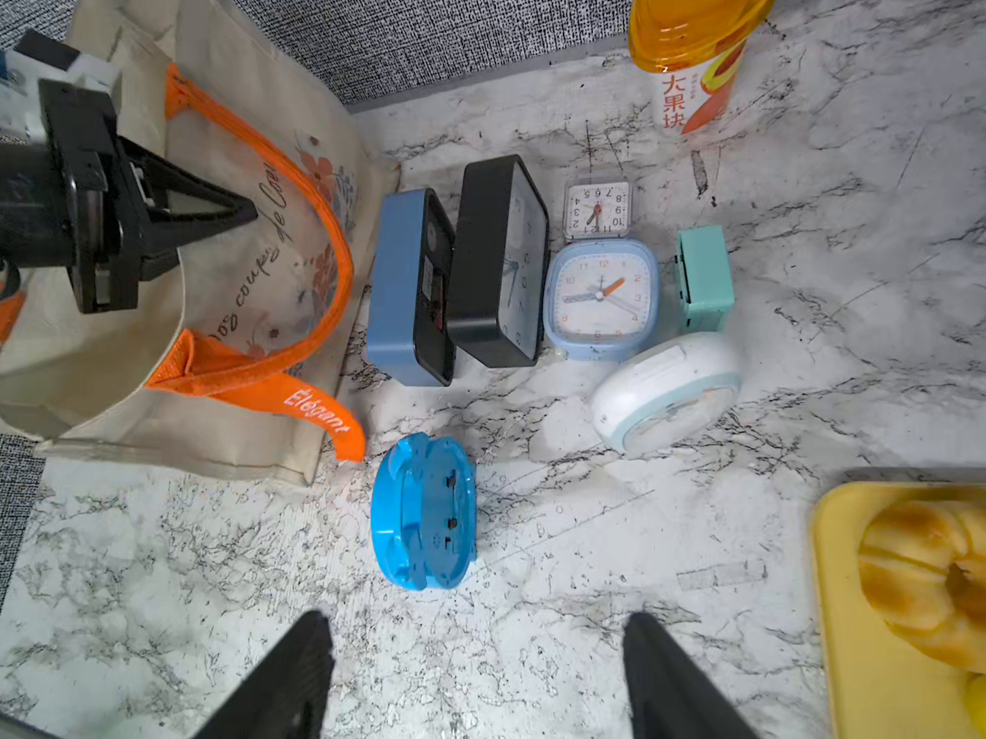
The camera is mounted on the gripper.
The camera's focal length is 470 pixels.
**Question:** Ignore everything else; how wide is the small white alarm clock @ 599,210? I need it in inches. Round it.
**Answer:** 2 inches.

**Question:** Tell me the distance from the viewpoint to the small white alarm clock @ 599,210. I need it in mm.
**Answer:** 419 millimetres.

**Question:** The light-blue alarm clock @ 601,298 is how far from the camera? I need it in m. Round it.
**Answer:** 0.39 metres.

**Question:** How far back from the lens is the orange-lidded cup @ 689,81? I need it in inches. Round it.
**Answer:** 15 inches.

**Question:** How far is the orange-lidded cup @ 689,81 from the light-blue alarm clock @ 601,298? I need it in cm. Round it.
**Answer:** 17 centimetres.

